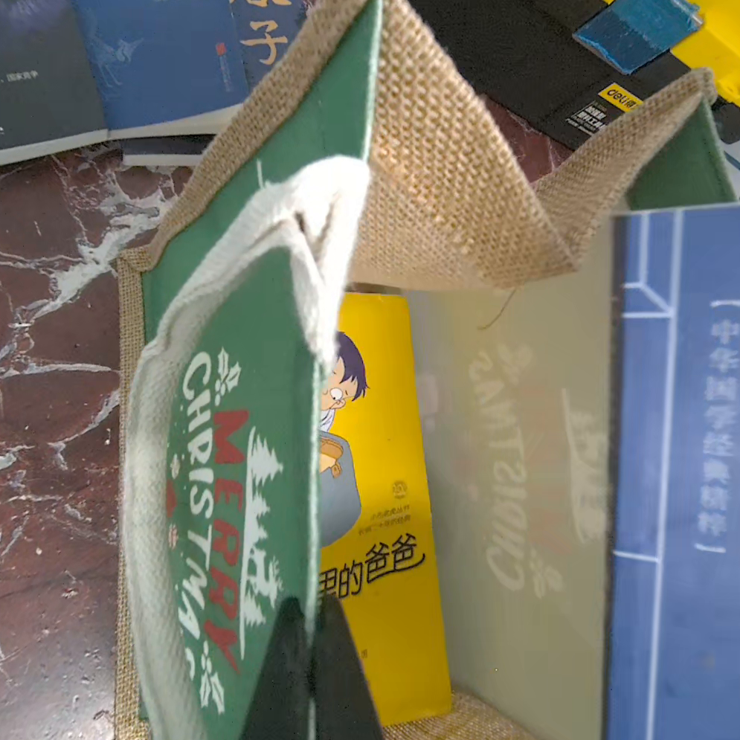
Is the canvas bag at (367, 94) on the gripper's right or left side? Should be right.
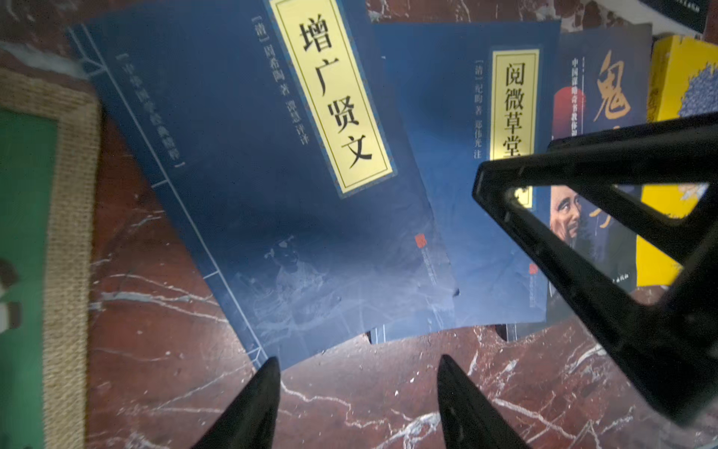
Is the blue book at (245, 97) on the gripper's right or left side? Should be left.
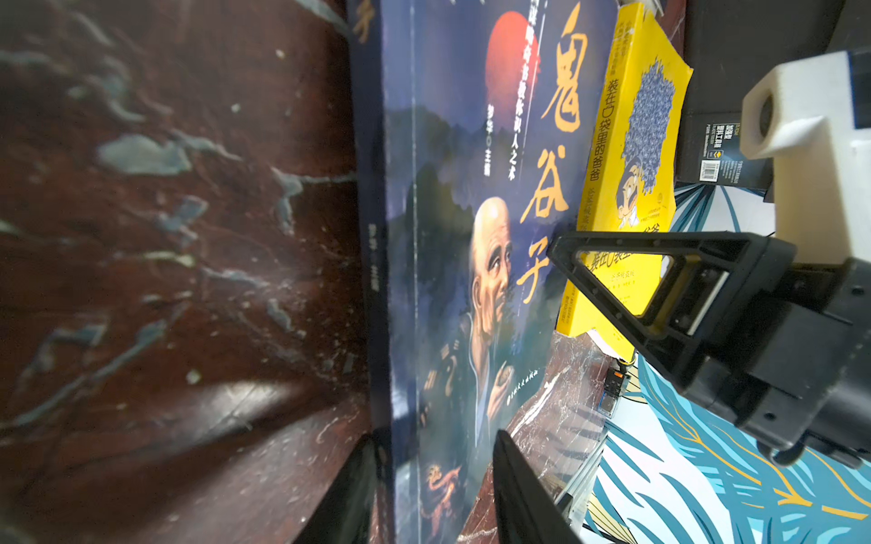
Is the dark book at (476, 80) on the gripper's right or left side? Should be right.
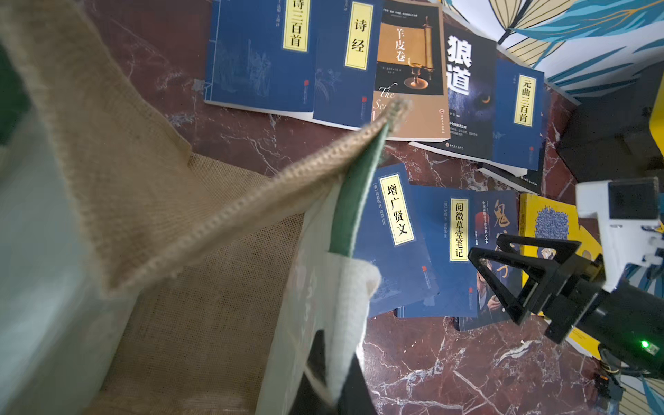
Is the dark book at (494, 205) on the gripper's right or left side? Should be right.
